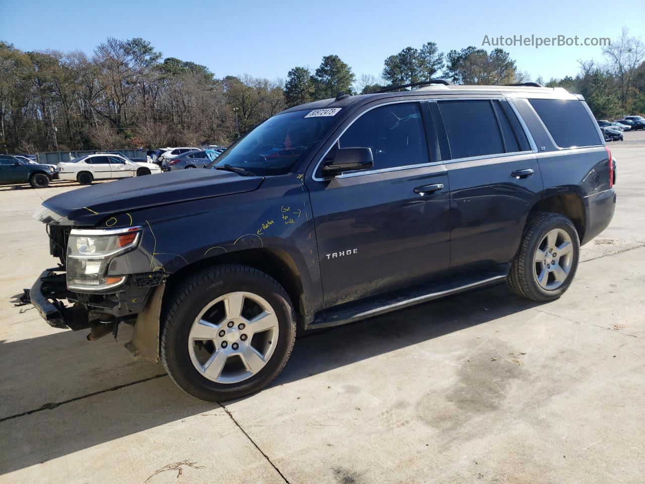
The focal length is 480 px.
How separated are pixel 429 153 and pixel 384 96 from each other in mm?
576

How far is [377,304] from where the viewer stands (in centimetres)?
356

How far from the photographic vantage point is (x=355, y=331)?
422 cm

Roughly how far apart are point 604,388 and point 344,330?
2.01 meters

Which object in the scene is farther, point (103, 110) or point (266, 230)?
point (103, 110)

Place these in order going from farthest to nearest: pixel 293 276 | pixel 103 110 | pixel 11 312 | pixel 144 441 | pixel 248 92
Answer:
1. pixel 248 92
2. pixel 103 110
3. pixel 11 312
4. pixel 293 276
5. pixel 144 441

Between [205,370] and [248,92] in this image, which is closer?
[205,370]

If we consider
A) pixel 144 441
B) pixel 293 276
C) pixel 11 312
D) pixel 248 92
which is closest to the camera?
pixel 144 441

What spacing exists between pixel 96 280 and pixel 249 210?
0.98 meters

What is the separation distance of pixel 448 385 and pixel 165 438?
1837 mm

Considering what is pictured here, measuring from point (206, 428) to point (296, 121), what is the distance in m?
2.40

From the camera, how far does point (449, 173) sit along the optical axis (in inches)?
151

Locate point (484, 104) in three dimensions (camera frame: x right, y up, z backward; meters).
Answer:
(1.44, 1.23, -4.24)

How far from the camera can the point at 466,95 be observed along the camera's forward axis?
4.14 m

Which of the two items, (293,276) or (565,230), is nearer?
(293,276)

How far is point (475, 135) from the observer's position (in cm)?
410

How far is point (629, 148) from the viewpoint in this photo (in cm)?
3234

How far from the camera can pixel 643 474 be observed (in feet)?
7.60

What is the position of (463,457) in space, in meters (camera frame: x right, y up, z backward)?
(0.74, -1.13, -2.50)

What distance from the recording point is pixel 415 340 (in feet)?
13.0

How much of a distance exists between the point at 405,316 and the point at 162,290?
8.09 feet

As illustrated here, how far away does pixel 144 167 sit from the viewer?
2739 cm

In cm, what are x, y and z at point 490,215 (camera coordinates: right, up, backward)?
(143, 23, -405)
